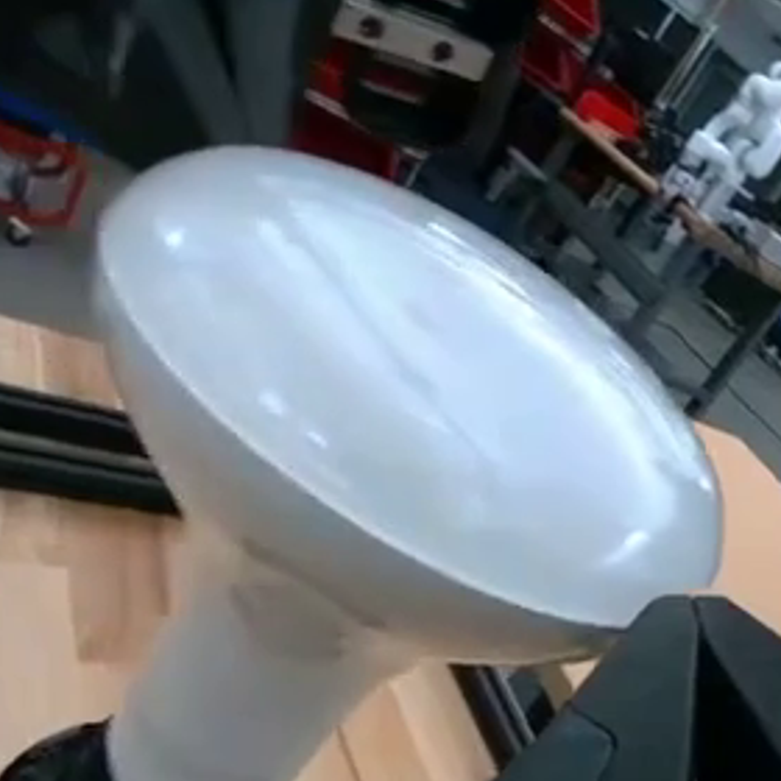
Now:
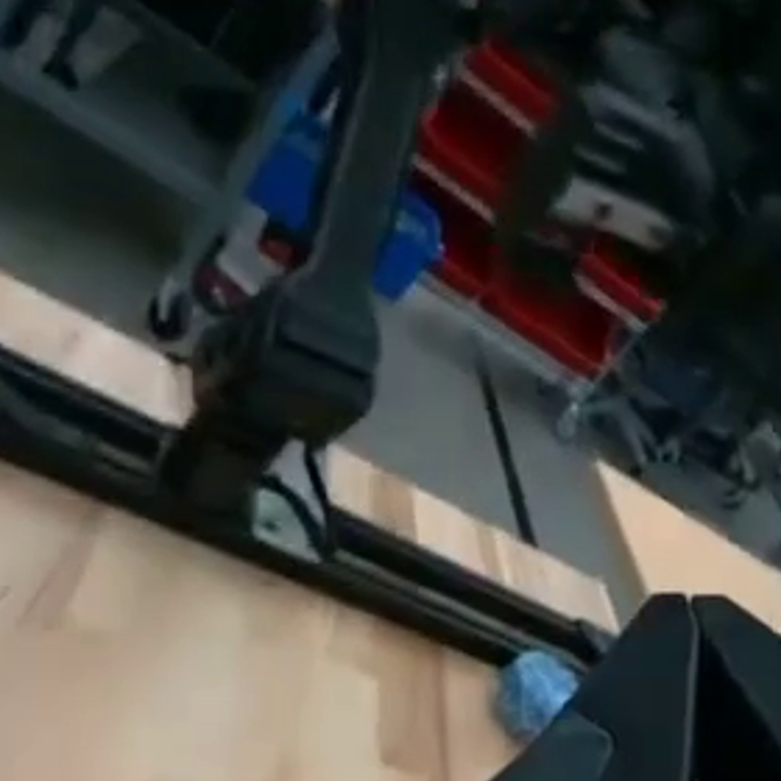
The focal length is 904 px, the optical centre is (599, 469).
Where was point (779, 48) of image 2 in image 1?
out of view
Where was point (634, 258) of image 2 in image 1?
moved
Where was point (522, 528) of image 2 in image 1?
hidden
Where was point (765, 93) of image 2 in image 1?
out of view
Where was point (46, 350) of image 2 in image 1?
out of view
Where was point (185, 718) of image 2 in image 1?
out of view
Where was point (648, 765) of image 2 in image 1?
on the gripper
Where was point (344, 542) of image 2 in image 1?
out of view
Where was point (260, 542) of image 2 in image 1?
out of view
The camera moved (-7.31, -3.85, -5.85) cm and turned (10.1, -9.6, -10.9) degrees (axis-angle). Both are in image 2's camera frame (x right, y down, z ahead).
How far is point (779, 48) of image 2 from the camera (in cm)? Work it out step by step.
Same point in image 1: out of view, so can't triangulate
Depth by eye ≈ 28.9 cm
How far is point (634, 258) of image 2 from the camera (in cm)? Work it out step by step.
Same point in image 1: it moved, so can't triangulate
Depth by eye ≈ 27.6 cm
